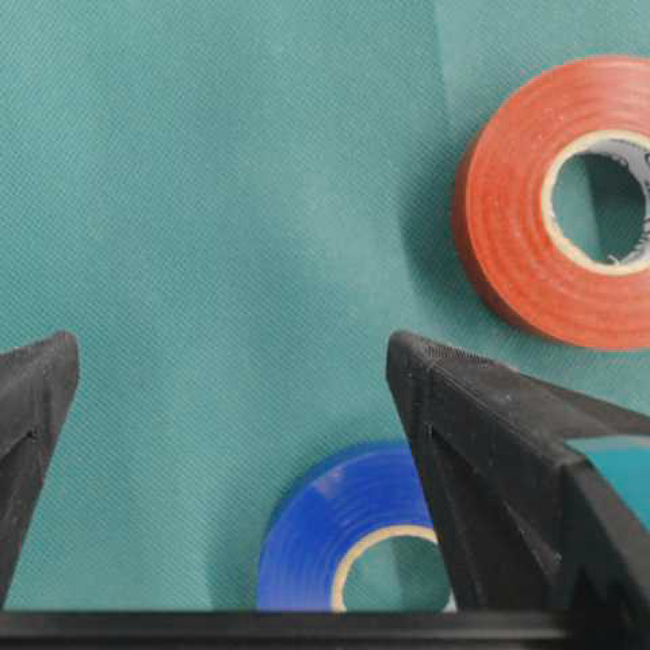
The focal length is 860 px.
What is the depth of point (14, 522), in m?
0.14
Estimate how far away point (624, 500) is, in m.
0.09
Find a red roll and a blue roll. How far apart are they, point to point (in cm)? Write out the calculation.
Red roll: pixel (585, 107), depth ≈ 21.4 cm
Blue roll: pixel (359, 500), depth ≈ 21.4 cm
Gap in the image plane ≈ 11.3 cm
Depth gap = 21.4 - 21.4 = 0.0 cm
Total distance = √(gap in the image plane² + depth gap²) = √(11.3² + 0.0²) = 11.3 cm
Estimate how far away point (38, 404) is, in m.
0.14
